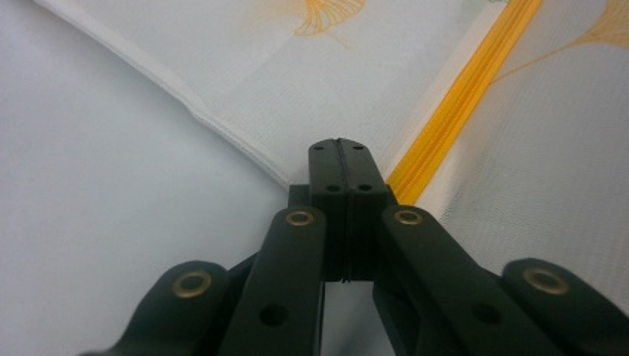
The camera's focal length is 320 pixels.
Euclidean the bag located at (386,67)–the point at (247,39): 64mm
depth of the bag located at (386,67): 138mm
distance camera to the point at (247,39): 146mm
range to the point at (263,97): 132mm
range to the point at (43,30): 161mm
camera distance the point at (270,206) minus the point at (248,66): -28mm
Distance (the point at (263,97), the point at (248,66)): 19mm
